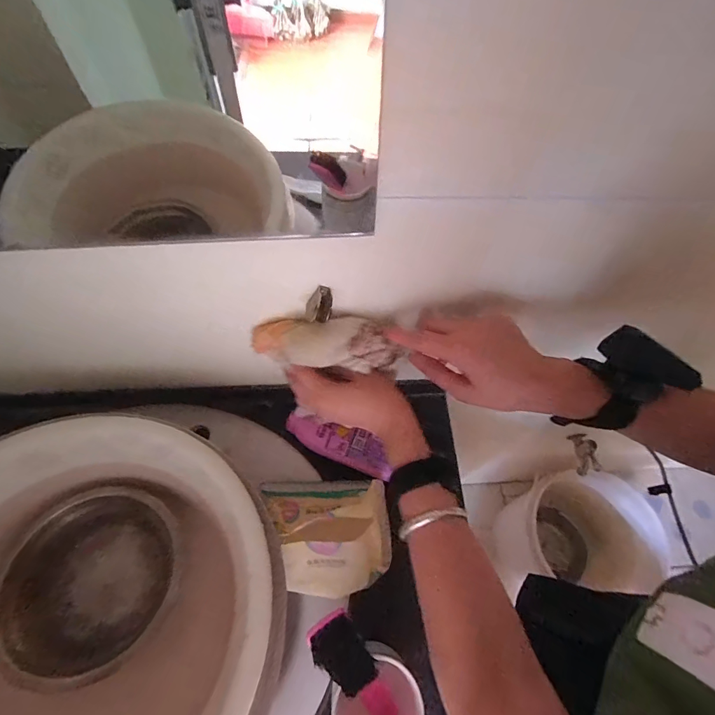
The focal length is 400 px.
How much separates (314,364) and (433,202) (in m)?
0.18

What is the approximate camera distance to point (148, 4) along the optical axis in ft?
3.31

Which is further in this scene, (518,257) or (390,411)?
(390,411)

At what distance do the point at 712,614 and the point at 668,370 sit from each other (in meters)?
0.17

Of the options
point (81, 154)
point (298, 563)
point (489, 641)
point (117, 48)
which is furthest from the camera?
point (117, 48)

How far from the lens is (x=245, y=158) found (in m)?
0.61

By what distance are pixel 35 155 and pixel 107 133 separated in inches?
3.86

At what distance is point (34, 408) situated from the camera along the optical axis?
0.56 meters

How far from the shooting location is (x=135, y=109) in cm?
58.7

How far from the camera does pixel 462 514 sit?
33.2cm

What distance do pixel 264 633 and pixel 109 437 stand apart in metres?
0.25

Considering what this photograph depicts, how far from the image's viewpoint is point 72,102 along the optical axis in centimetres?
79.7

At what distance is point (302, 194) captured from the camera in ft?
2.40

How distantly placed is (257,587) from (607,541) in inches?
45.65

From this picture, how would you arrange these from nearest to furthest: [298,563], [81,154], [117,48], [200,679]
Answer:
[200,679], [298,563], [81,154], [117,48]

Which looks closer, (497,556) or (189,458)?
(189,458)

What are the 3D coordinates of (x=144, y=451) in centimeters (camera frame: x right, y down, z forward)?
(-22.8, 10.1, 43.1)

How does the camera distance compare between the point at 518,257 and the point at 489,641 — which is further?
the point at 518,257

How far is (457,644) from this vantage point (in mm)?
264

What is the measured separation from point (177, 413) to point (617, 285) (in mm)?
542

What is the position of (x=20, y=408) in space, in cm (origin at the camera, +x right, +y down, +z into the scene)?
(-46.4, 7.1, 55.4)

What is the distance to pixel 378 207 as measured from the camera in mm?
276

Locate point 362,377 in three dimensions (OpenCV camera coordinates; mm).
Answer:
(5, 19, 384)
